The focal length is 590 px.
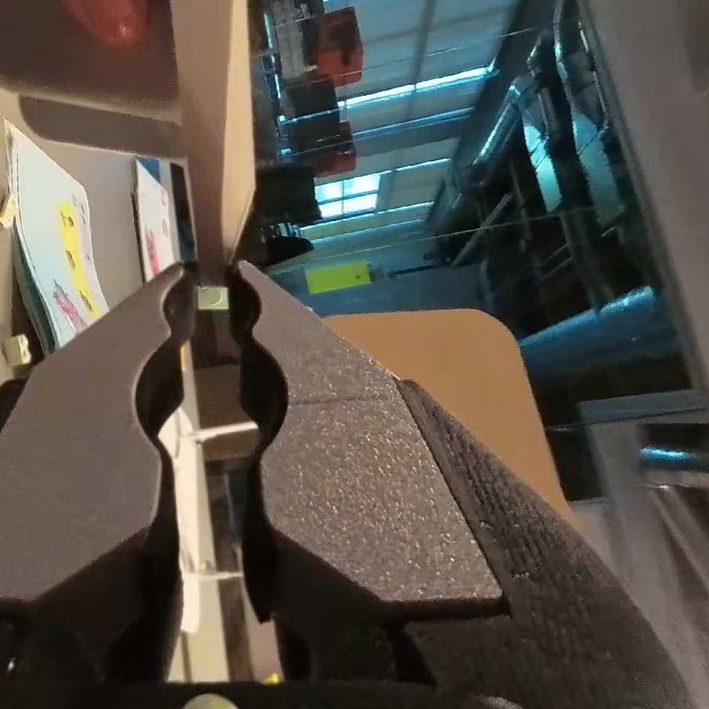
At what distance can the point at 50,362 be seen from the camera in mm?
91

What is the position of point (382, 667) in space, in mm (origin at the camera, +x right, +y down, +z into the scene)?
(1, 30, 62)

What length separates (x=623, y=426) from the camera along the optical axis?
4.054 m

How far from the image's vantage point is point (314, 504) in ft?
0.253

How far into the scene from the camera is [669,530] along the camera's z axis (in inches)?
148.57

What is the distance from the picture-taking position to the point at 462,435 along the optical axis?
3.65 inches

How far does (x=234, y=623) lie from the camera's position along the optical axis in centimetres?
383.7

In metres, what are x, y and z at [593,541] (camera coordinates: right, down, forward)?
(1.386, 1.151, 4.285)

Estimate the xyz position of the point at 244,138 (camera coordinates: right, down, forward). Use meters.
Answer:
(-0.026, -0.048, 0.127)

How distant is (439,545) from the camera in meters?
0.076

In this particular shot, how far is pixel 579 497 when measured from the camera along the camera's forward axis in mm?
4367

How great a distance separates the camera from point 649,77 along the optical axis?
10.370ft
